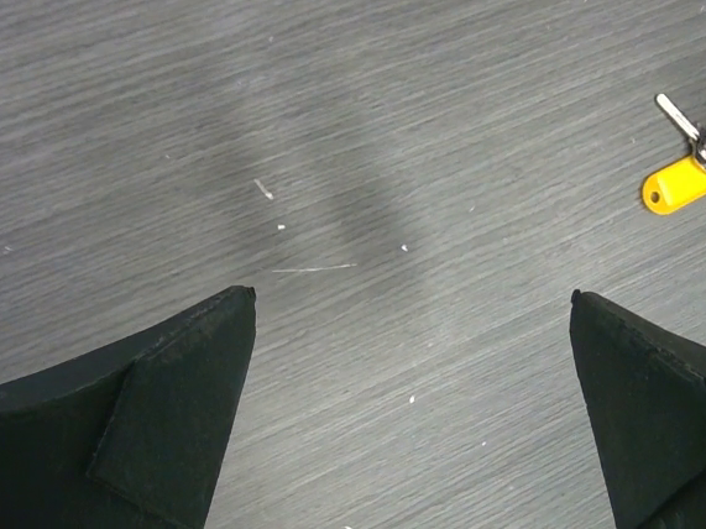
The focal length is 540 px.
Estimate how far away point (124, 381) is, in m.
0.084
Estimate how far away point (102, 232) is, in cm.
21.7
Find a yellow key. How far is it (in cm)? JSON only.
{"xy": [680, 183], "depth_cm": 27.2}
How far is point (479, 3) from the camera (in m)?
0.244
